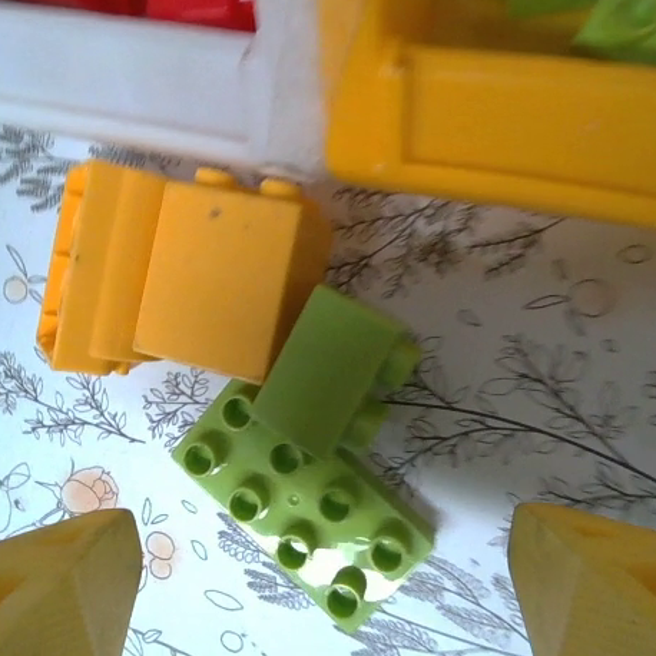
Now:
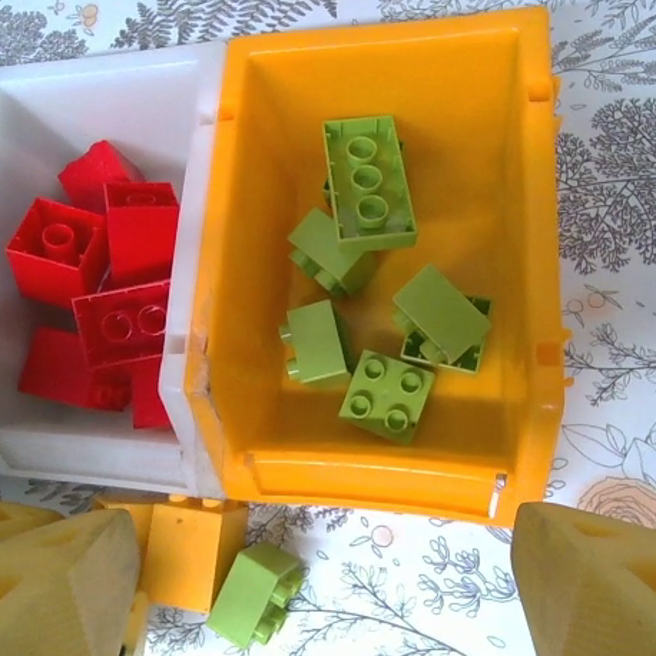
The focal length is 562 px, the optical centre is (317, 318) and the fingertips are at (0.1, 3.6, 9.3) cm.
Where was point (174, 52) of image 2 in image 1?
out of view
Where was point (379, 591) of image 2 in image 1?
[567, 390]
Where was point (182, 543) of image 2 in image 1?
[218, 251]
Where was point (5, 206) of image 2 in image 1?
out of view
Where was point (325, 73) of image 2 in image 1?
out of view
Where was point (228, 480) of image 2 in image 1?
[344, 116]
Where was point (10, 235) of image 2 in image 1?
out of view
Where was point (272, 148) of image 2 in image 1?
out of view
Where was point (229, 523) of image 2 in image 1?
[312, 228]
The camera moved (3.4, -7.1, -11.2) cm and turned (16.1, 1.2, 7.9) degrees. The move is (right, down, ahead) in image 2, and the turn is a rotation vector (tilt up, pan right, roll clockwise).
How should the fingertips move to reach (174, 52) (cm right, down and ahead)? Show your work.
In image 1: out of view, so can't triangulate
Estimated depth ≈ 22.5 cm
Right of the camera ≈ -5.8 cm
Down from the camera ≈ -10.8 cm
Offset = (right, down, depth) - fingertips = (-5.8, -10.8, 22.5) - (0.1, 3.6, 9.3) = (-5.9, -14.4, 13.2) cm
Would closing now pinch that exact spot? no
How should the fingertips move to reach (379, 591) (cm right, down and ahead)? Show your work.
In image 1: (567, 390)
Lens distortion: small
Without the rotation = (567, 390) rotated by (-16.1, -1.2, -7.9) degrees = (589, 521)
Shift in x = 589 - 379 = 210 px
Pixels from centre = 589 - 317 = 272 px
Depth = (focal length × move right - pixels from centre × move ahead) / shift = (562 × 3.4 - 272 × (-11.2)) / 210 = (1910.8 - (-3046.4)) / 210 = 4957.2 / 210 = 23.6 cm
Right of the camera = (x - centre x) × depth / focal length = (379 - 317) × 23.6 / 562 = 2.6 cm
Down from the camera = (y - centre y) × depth / focal length = (591 - 318) × 23.6 / 562 = 11.5 cm
Offset = (right, down, depth) - fingertips = (2.6, 11.5, 23.6) - (0.1, 3.6, 9.3) = (2.5, 7.9, 14.3) cm
Would closing now pinch that exact spot? no
